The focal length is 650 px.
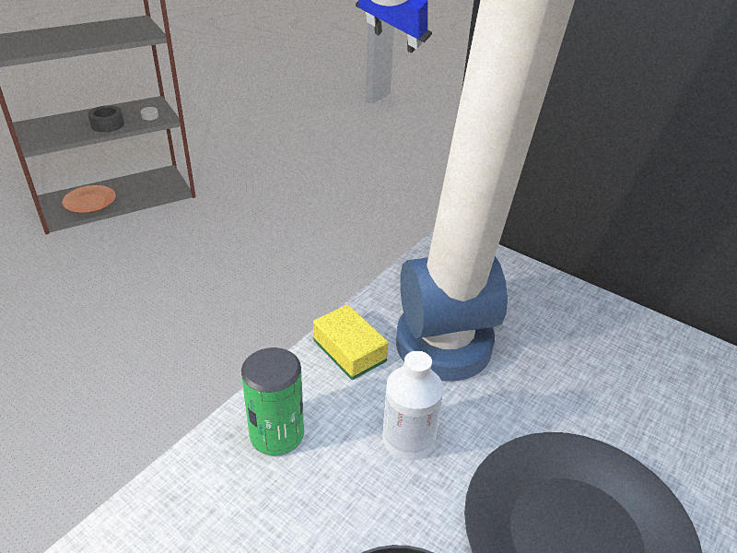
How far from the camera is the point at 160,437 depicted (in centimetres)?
166.8

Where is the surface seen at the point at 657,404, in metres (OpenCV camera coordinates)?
(0.380, 0.168, 0.851)

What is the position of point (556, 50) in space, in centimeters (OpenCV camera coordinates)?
(16.7, -20.0, 57.4)

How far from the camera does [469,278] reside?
775 mm

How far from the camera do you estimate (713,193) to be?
87.8 cm

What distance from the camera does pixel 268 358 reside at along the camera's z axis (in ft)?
2.377

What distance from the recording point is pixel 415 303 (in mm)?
825

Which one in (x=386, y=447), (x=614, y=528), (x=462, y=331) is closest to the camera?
(x=614, y=528)

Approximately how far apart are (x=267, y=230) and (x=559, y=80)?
5.243 feet

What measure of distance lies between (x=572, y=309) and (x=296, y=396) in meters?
0.484

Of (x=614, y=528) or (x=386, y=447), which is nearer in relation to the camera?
(x=614, y=528)

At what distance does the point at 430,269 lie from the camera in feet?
2.629

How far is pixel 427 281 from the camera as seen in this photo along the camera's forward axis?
802 mm

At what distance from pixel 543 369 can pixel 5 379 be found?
155.0 centimetres

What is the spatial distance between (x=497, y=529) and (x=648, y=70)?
60.8cm

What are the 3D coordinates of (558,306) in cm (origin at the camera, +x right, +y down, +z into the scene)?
(29.2, 4.6, 99.5)

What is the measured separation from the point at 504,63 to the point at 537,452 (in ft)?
1.478

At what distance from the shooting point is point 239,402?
32.64 inches

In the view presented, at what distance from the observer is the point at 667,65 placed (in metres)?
0.833

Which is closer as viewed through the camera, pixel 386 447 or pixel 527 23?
pixel 527 23

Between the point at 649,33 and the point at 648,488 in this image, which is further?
the point at 649,33

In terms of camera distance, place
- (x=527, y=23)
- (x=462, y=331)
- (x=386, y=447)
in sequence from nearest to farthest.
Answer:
(x=527, y=23)
(x=386, y=447)
(x=462, y=331)

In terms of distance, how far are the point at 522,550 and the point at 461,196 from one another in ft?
1.247
